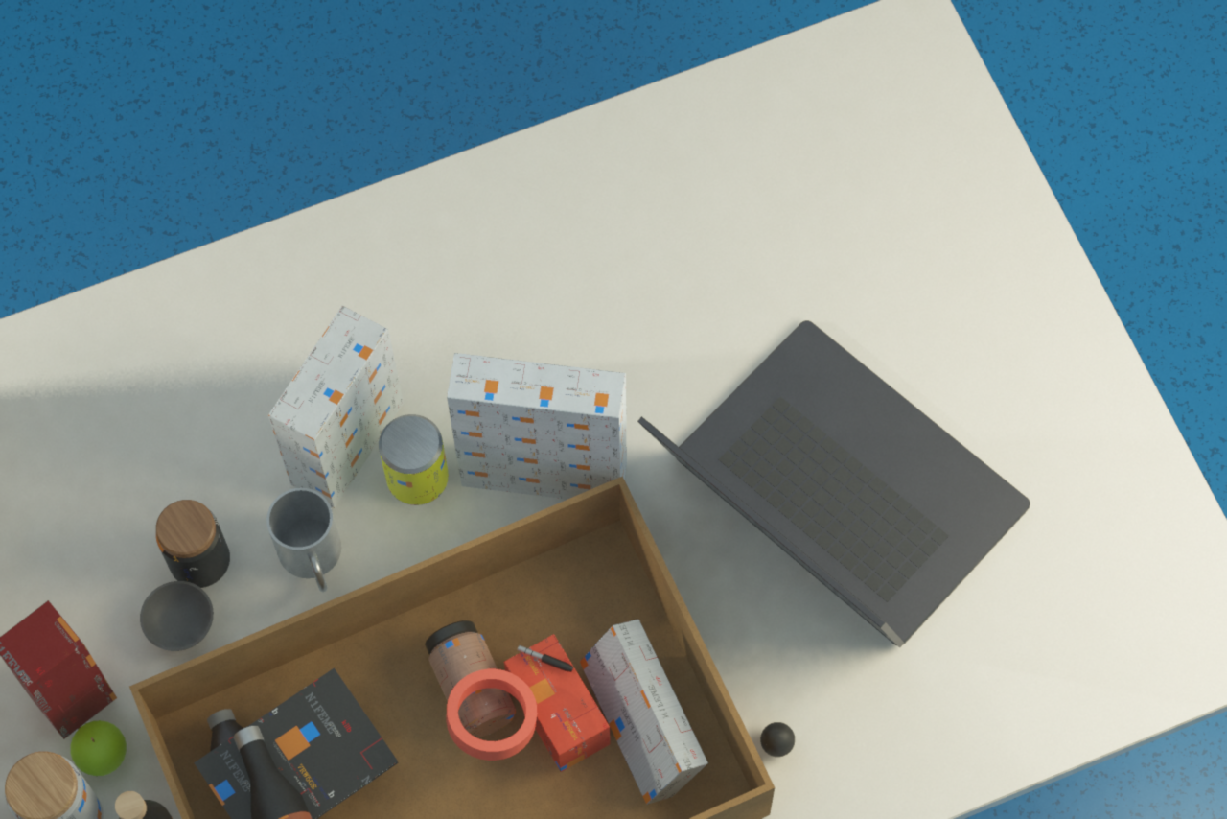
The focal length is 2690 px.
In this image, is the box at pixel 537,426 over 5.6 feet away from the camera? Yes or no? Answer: yes
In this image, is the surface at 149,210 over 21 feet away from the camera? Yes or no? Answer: no
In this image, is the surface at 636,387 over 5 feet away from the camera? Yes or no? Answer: yes
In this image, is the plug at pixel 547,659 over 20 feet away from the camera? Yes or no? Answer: no
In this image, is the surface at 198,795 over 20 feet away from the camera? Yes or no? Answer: no
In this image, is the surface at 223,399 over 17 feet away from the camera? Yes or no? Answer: no
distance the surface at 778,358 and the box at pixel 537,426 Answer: Around 1.3 feet, point to point.
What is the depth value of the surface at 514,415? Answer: Roughly 9.7 feet from the viewpoint.
